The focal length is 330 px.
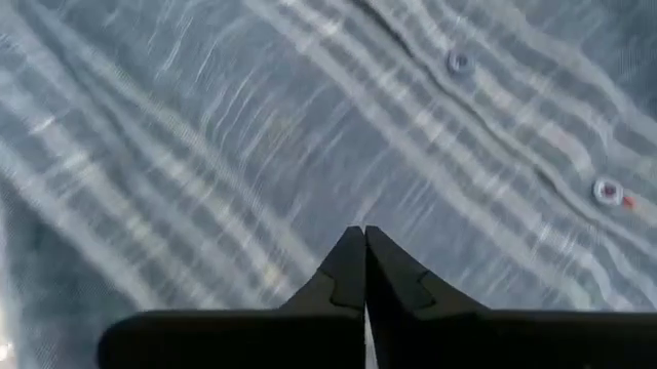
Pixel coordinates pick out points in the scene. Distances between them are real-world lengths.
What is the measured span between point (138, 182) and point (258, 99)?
0.239 feet

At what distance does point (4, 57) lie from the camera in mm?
163

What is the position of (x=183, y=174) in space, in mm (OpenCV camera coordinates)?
(-74, -6, 166)

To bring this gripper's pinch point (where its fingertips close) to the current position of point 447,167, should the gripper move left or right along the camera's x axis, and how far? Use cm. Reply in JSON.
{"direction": "right", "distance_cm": 5.1}

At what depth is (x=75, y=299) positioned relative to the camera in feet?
0.51

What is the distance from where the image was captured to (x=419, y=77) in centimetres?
17.9

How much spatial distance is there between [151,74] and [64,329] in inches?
5.12

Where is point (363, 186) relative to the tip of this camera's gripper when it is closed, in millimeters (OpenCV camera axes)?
(7, -18, 61)

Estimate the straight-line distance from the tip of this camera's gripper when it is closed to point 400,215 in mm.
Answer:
65

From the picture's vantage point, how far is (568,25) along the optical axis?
0.615 feet

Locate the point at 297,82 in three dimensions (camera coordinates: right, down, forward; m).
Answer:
(-0.017, -0.054, 0.175)

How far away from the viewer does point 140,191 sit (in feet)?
0.54

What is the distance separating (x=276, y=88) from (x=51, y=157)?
114mm

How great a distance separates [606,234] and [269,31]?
0.21 meters

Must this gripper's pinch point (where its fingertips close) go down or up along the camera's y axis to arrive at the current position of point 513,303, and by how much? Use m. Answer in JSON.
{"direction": "down", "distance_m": 0.041}

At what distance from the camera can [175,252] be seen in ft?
0.53

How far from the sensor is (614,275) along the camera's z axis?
0.17 m

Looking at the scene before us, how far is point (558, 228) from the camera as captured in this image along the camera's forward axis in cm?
17.3

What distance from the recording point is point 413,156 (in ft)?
0.57

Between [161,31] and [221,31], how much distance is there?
3.1cm

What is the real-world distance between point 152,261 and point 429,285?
142mm

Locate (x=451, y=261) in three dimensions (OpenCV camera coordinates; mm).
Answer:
(61, 39, 168)
